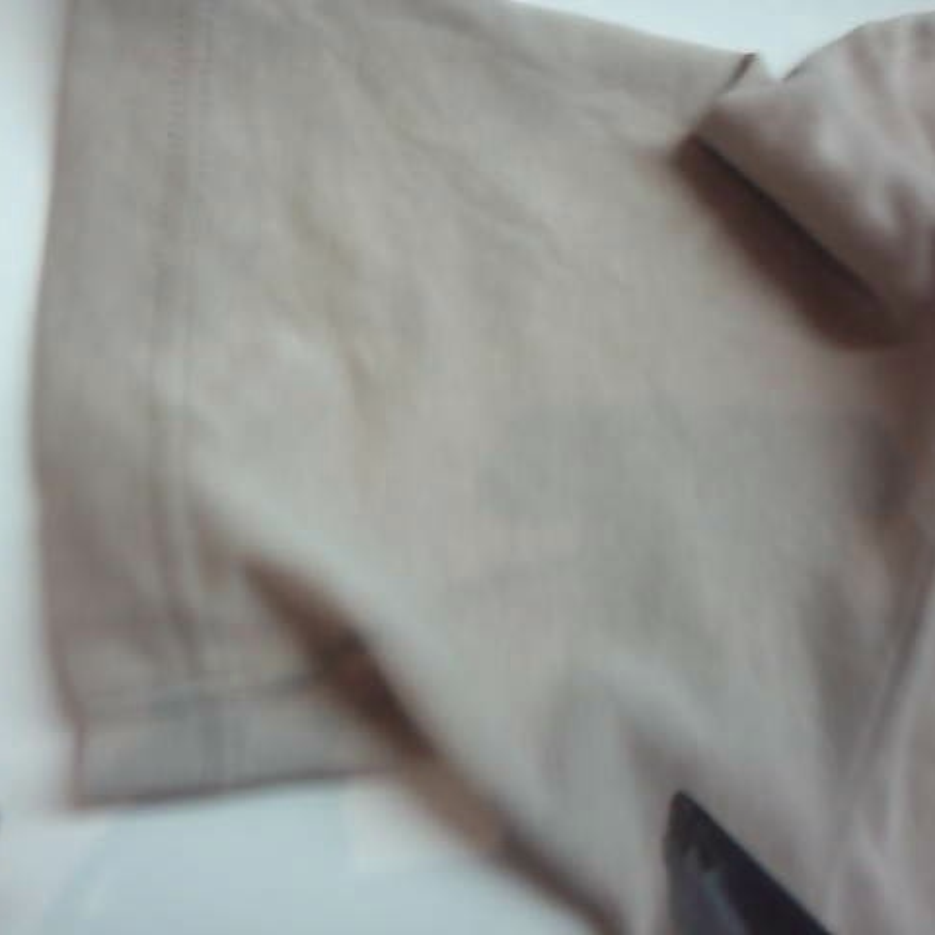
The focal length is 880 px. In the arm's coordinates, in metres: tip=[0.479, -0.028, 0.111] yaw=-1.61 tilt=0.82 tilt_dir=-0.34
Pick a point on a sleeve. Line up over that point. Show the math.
Sleeve: at (854, 176)
Where the gripper would land: (233, 778)
Error right in the image ~ 0.139 m
Error up in the image ~ 0.141 m
Image right, in the arm's axes = (cos(yaw), sin(yaw)) = (cos(-1.61), sin(-1.61)) = (-0.039, -0.999)
Image up, in the arm's axes = (-sin(yaw), cos(yaw)) = (0.999, -0.039)
Move = error right * image right + error up * image up = 0.139 * (-0.039, -0.999) + 0.141 * (0.999, -0.039) = (0.135, -0.144) m
Target = tip + move = (0.479, -0.028) + (0.135, -0.144) = (0.614, -0.172) m
Distance to move = sqrt(0.135**2 + (-0.144)**2) = 0.197 m
Lined up already (within 0.02 m)? 0.197 >= 0.02, so no
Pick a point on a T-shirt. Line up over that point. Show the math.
T-shirt: at (162, 390)
Where the gripper would land: (233, 778)
Error right in the image ~ -0.018 m
Error up in the image ~ 0.068 m
Image right, in the arm's axes = (cos(yaw), sin(yaw)) = (cos(-1.61), sin(-1.61)) = (-0.039, -0.999)
Image up, in the arm's axes = (-sin(yaw), cos(yaw)) = (0.999, -0.039)
Move = error right * image right + error up * image up = -0.018 * (-0.039, -0.999) + 0.068 * (0.999, -0.039) = (0.069, 0.015) m
Target = tip + move = (0.479, -0.028) + (0.069, 0.015) = (0.548, -0.013) m
Distance to move = sqrt(0.069**2 + 0.015**2) = 0.071 m
Lined up already (within 0.02 m)? 0.071 >= 0.02, so no
